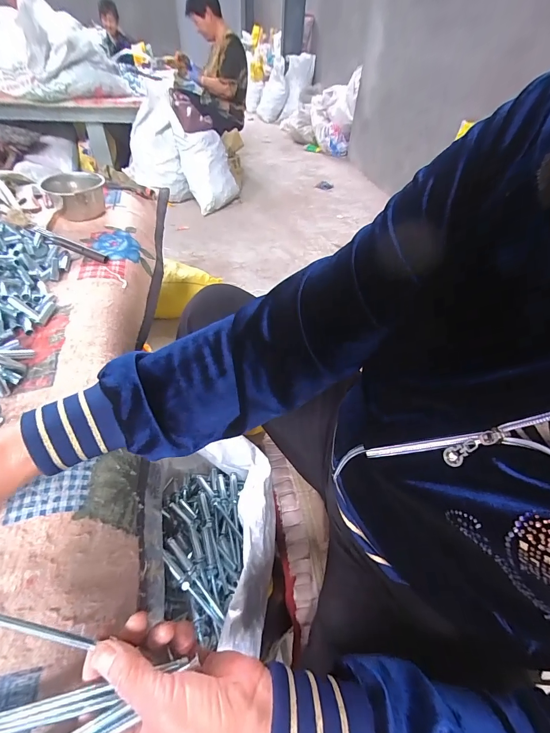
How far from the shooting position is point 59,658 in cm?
22.7

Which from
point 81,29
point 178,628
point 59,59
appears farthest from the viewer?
point 81,29

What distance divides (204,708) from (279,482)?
33.8cm

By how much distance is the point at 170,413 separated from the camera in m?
0.29

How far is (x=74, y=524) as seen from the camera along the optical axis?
0.940ft

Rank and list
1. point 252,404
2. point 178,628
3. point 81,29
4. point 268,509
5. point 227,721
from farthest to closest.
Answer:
point 81,29 > point 268,509 > point 252,404 > point 178,628 > point 227,721

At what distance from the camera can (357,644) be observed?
30.2cm

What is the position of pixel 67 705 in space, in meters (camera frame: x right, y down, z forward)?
(-0.130, 0.212, 0.207)

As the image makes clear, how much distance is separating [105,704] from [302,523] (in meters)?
0.31

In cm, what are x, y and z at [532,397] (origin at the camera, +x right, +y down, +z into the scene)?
(14.1, 1.7, 18.1)

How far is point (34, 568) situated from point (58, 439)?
0.10 m

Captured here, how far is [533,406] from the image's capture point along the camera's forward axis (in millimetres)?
181

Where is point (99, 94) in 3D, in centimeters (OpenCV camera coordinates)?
(-101.5, -157.6, 191.0)

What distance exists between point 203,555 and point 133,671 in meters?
0.25

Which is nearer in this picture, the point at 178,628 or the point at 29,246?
the point at 178,628

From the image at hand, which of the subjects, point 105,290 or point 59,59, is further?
point 59,59

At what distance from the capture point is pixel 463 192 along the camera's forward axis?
0.19 m

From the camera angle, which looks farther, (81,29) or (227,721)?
(81,29)

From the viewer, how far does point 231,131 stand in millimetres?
2397

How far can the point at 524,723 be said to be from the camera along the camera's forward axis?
0.698 feet

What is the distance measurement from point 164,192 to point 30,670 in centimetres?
100.5

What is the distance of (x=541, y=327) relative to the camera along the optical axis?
0.18 m

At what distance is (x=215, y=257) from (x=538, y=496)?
168.5cm
